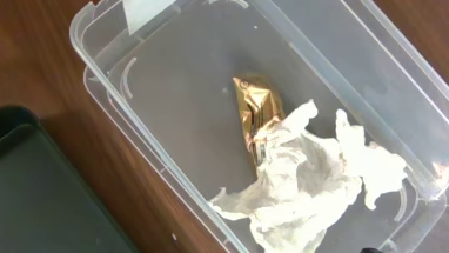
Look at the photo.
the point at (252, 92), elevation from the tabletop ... 32 mm.
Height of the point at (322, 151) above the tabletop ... 29 mm.
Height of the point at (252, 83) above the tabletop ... 30 mm.
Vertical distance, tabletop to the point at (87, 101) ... 0 mm.
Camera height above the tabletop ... 353 mm.
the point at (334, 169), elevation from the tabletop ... 30 mm.
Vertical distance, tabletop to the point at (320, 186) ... 46 mm.
